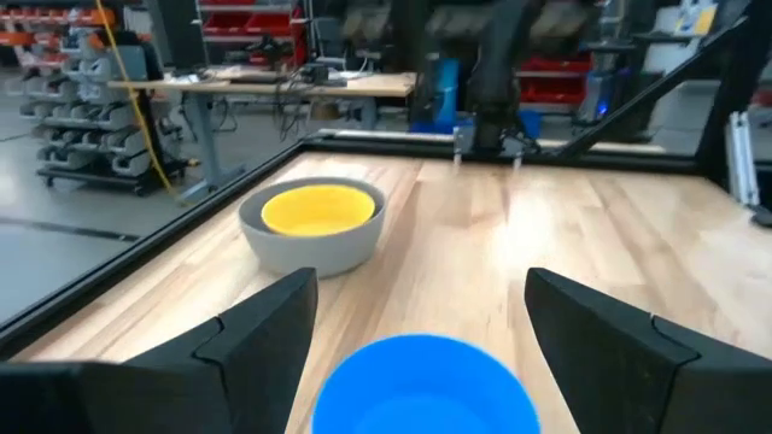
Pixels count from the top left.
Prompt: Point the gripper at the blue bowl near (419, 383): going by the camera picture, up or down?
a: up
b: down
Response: b

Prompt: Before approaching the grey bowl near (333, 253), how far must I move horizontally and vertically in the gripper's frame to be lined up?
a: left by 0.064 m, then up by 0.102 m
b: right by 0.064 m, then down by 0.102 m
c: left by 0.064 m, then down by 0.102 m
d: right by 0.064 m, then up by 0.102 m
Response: c

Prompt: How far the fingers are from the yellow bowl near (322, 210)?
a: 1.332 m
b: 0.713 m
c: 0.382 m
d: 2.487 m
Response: c

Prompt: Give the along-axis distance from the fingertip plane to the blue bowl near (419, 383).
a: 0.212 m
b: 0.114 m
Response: b

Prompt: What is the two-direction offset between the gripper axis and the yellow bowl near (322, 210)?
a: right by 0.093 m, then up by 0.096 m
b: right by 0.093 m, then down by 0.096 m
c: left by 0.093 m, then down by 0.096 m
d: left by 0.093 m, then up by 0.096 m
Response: c

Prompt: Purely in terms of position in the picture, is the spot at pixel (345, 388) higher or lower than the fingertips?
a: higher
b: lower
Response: b

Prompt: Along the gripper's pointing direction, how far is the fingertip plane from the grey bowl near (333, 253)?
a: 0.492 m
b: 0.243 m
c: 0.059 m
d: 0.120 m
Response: b

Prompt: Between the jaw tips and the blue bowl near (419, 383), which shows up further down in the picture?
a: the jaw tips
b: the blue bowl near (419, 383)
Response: b

